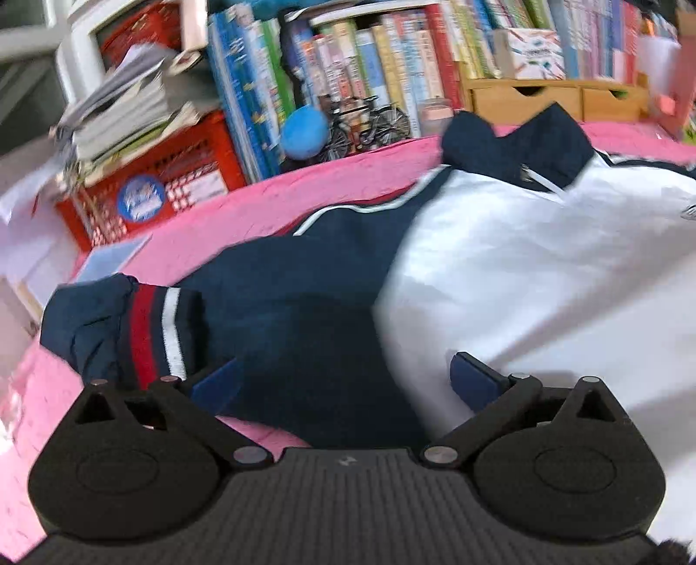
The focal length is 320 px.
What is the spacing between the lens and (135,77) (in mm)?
313

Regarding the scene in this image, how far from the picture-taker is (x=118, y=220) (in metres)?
0.453

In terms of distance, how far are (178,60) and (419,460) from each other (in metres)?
0.522

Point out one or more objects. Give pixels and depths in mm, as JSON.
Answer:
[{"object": "pink cloth", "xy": [261, 204], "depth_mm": 396}, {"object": "blue ball", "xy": [305, 135], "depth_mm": 410}, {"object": "small model bicycle", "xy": [370, 126], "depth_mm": 469}, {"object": "red crate", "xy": [161, 183], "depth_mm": 432}, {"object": "blue sheet", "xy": [113, 257], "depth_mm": 421}]

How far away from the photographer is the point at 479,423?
2.68 inches

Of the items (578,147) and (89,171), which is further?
(89,171)

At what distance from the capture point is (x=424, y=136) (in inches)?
18.60

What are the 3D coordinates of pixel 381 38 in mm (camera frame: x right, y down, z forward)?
(53, -381, 400)

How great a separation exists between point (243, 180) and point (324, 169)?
0.408 feet

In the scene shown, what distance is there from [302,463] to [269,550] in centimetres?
2.2

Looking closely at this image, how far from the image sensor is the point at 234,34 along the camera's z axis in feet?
1.097

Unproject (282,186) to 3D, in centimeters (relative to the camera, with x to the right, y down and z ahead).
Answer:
(-8.8, -13.0, 42.2)

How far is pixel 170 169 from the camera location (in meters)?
0.422

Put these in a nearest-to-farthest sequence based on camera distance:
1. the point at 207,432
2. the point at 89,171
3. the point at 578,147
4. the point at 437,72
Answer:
the point at 207,432, the point at 578,147, the point at 89,171, the point at 437,72

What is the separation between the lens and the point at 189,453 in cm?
5.6

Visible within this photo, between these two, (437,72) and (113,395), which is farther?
(437,72)

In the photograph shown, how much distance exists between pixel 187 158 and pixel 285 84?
7.12 inches

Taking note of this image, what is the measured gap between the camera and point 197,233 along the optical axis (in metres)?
0.387
